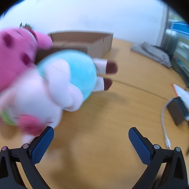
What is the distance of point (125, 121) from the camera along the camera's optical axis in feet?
0.523

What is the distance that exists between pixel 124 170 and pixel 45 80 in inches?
6.69

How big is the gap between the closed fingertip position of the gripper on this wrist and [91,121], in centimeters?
2.9

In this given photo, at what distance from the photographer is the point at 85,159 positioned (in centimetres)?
10.8

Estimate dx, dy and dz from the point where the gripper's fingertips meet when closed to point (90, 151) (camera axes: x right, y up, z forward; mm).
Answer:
(-1, -42, -8)

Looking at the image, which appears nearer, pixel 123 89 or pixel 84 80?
pixel 84 80

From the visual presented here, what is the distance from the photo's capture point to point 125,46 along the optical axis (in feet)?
1.891

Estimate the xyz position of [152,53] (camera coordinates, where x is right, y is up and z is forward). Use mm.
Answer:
(378, 271, 453)

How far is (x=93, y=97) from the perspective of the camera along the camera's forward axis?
19.7 cm

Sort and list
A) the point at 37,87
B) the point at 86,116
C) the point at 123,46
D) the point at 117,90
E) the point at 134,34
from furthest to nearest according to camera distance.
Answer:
1. the point at 134,34
2. the point at 123,46
3. the point at 117,90
4. the point at 86,116
5. the point at 37,87

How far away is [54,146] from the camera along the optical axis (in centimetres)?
11.6

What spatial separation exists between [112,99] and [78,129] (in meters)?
0.099

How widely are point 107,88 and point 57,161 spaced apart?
0.162 meters

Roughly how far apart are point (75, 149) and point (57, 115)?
6.0cm

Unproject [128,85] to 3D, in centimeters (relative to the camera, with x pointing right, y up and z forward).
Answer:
(9.5, 2.5, 23.7)

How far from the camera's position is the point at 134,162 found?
10.4 cm

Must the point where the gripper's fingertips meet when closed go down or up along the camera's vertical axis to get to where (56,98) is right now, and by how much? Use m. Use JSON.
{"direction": "up", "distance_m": 0.042}

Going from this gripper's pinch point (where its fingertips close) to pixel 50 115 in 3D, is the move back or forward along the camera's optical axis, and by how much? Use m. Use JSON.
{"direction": "back", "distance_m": 0.028}

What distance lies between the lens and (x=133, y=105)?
18.8 centimetres

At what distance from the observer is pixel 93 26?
763mm

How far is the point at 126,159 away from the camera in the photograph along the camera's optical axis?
109mm

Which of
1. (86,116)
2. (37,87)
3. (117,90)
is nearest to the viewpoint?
(37,87)

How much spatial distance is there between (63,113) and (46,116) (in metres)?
0.068

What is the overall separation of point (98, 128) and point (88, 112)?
0.121 feet

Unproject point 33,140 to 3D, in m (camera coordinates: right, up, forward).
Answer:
(-0.062, -0.045, 0.065)

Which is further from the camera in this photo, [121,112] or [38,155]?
[121,112]

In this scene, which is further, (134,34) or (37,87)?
(134,34)
